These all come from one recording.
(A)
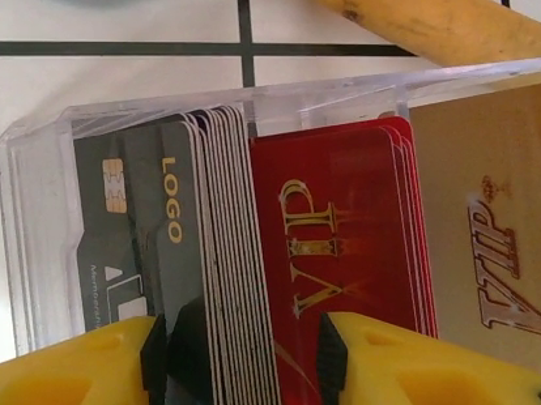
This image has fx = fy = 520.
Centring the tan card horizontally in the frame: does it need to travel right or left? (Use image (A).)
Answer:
left
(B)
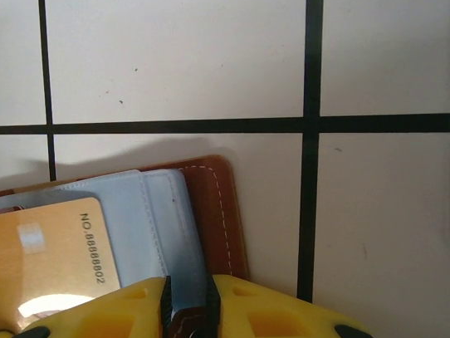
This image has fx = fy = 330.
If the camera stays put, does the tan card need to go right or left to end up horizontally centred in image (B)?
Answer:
right
